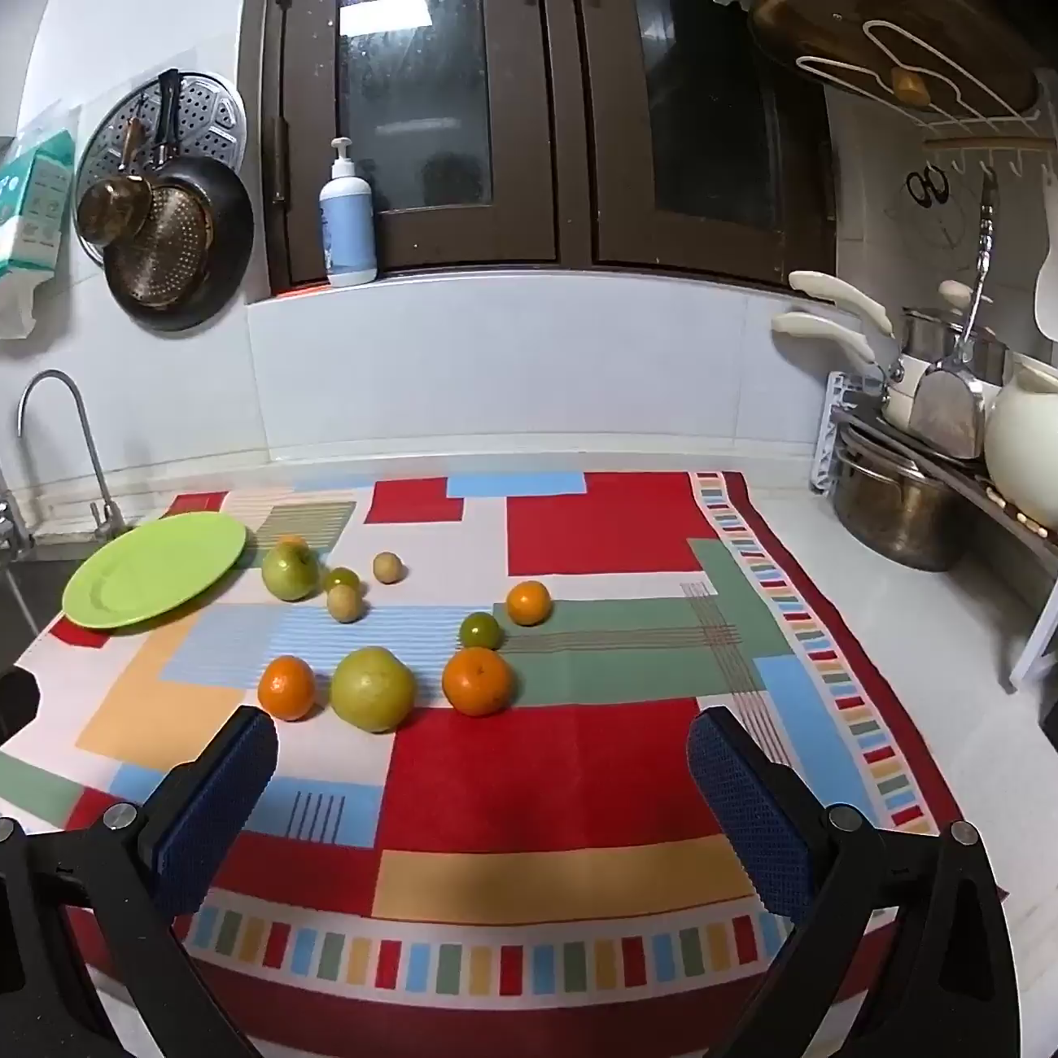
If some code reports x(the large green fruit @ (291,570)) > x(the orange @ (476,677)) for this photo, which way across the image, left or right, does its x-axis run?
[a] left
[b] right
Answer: a
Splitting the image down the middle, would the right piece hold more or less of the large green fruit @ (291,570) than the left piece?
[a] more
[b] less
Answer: b
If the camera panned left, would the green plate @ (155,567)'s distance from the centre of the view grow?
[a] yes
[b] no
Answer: b
